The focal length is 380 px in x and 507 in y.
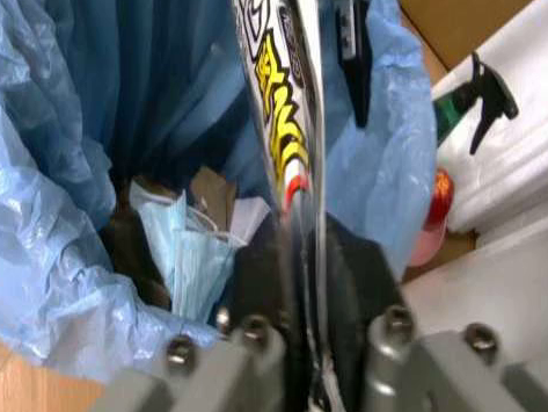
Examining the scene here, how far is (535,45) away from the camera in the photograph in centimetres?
56.2

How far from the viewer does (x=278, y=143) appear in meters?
0.129

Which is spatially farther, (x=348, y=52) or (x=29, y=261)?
(x=348, y=52)

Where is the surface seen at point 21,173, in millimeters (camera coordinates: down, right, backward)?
(-11, -112, -162)

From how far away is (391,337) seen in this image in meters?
0.086

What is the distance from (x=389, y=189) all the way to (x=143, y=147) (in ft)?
0.801

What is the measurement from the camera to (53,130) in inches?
7.66

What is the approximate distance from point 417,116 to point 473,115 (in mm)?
393

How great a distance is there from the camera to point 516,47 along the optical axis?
0.586m

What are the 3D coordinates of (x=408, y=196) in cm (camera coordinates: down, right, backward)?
(-0.4, 7.8, -22.1)

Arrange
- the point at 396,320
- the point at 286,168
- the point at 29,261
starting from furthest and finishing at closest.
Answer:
the point at 29,261
the point at 286,168
the point at 396,320

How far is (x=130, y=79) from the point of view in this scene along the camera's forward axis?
309mm

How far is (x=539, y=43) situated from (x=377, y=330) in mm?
623

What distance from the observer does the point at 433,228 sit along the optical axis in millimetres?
654

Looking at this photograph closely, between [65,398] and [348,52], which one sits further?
[65,398]

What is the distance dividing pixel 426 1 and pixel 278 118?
78.2 centimetres

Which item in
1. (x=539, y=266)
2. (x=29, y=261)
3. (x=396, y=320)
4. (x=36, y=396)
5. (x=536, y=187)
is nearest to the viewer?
(x=396, y=320)

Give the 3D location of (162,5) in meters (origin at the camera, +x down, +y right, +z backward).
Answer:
(-0.115, -0.086, -0.289)

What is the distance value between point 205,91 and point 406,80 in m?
0.182

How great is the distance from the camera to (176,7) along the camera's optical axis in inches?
11.70

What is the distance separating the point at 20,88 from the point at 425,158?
223 millimetres

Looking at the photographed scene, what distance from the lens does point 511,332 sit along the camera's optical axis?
0.964 feet

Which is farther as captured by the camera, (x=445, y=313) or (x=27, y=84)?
(x=445, y=313)
